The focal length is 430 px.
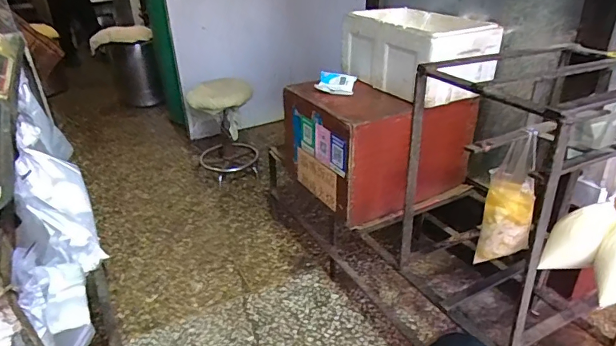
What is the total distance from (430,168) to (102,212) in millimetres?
1476

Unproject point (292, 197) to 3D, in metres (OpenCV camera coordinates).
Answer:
(-0.075, 0.119, 2.060)

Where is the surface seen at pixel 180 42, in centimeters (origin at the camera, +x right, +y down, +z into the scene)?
(-78.0, -79.8, 264.0)

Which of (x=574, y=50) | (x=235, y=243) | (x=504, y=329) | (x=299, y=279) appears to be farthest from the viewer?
(x=235, y=243)

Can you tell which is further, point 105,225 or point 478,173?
point 105,225

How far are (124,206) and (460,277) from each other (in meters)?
1.513

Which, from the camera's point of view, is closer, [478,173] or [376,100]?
[376,100]

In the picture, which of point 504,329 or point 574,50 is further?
point 504,329

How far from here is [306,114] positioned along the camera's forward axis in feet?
4.337

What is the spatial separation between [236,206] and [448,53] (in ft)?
3.891

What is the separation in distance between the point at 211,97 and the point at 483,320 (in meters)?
1.453

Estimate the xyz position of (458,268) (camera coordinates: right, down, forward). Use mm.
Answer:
(568, 363, 1637)

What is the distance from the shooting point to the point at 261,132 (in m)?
2.737

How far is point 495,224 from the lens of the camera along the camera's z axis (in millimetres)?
986

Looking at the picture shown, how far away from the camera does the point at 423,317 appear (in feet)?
4.737

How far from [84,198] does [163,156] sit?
158.0 cm

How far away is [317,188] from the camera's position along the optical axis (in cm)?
138.7

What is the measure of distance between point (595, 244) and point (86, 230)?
1.046 m

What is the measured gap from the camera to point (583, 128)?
3.753ft

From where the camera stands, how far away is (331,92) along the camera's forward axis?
53.29 inches

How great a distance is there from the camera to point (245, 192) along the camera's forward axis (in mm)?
2121

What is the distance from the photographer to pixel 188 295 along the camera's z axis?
1551 millimetres

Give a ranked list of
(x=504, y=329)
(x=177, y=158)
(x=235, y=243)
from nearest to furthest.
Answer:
(x=504, y=329), (x=235, y=243), (x=177, y=158)
